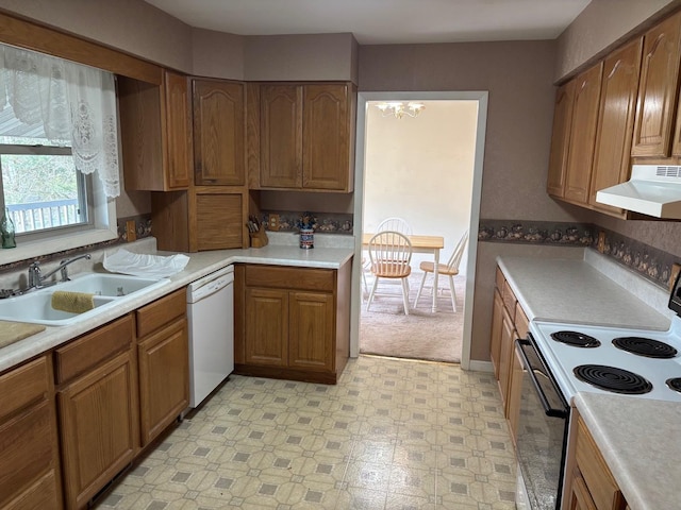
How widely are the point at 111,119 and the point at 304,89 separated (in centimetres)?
125

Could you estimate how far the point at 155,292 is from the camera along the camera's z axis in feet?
8.10

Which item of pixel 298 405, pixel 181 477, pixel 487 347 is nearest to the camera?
pixel 181 477

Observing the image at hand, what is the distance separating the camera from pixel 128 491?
2297mm

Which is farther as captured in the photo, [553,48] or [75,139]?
[553,48]

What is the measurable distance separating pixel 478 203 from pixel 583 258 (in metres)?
0.82

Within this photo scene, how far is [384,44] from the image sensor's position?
11.4 ft

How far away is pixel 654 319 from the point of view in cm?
221

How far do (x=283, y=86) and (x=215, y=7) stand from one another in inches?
29.4

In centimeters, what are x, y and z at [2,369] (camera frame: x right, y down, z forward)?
(-108, 37, 159)

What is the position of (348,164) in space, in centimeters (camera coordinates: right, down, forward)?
(6, -63, 344)

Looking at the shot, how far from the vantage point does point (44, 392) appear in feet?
5.90

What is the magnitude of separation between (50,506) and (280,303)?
1773 mm

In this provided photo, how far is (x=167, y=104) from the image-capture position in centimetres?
308

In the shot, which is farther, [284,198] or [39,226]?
[284,198]

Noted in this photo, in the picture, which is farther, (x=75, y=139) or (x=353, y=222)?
(x=353, y=222)

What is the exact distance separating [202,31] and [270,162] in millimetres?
938

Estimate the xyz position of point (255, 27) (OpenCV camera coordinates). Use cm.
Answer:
(-53, -144, 314)

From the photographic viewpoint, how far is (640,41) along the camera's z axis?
1987 mm

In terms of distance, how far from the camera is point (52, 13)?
206 cm

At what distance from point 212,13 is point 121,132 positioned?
92cm

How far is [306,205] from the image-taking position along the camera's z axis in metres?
3.85

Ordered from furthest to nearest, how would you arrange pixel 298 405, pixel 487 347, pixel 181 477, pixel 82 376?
pixel 487 347 → pixel 298 405 → pixel 181 477 → pixel 82 376
